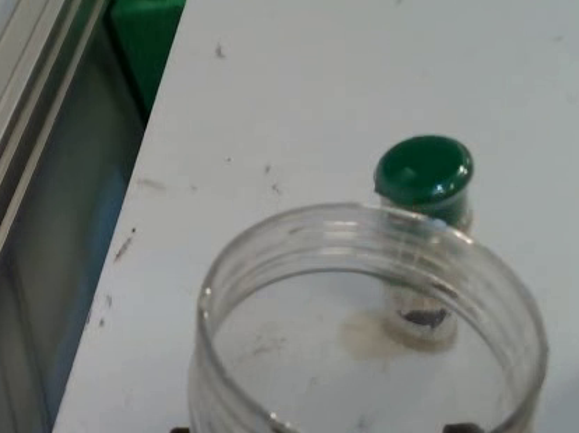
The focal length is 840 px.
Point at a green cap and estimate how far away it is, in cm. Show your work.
Pixel: (428, 168)
Opposite edges: (383, 157), (465, 185)
Span in the image = √((465 − 383)² + (185 − 157)²) = 87 px
Physical span ≈ 3.4 cm
Distance = focal length × physical span / span in the image = 840 × 3.4 / 87 = 32.8 cm
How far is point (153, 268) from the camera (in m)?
0.495
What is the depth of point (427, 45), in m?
0.543
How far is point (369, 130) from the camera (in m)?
0.510
